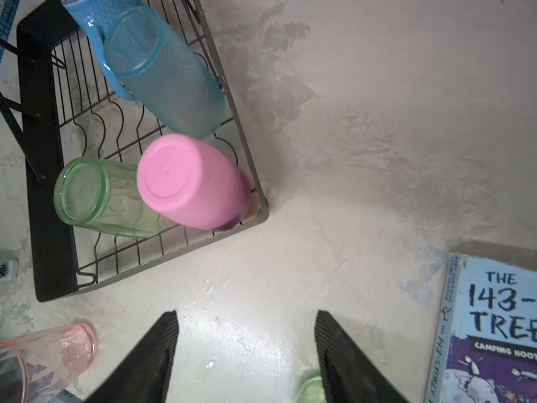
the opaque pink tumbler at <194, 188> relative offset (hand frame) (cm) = 4.0 left, 1.8 up, 9.5 forward
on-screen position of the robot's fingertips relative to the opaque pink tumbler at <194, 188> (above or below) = below
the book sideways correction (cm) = 20.9 right
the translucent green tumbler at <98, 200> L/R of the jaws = left
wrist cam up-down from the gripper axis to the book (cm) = 10.4 down
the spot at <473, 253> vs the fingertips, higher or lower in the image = higher
